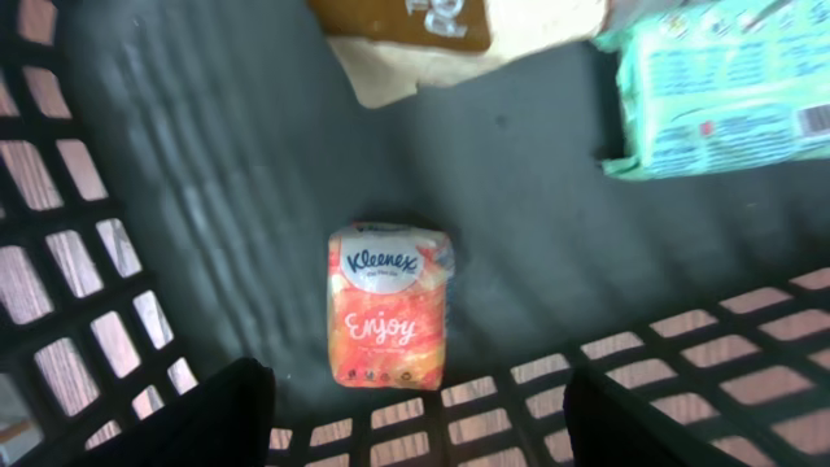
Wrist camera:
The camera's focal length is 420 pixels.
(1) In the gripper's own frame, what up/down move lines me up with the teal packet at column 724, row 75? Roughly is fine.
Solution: up by 5 centimeters
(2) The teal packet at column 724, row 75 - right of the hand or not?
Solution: yes
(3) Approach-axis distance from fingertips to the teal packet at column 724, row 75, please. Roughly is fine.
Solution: about 12 centimeters
